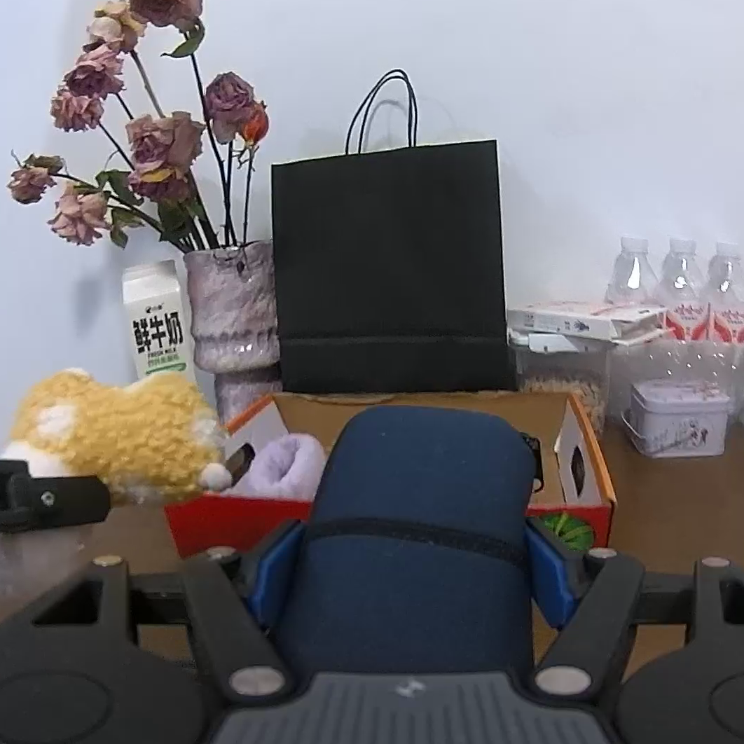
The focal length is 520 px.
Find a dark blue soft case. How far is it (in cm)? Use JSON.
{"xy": [422, 517], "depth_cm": 12.2}
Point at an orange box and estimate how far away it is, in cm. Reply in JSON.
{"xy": [593, 461], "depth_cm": 36.9}
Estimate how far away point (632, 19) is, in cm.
46.5
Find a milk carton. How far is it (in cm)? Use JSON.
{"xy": [155, 328], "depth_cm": 55.0}
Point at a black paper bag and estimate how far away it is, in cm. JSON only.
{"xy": [394, 272], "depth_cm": 52.5}
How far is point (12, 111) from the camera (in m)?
0.639
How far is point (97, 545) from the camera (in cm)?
40.8
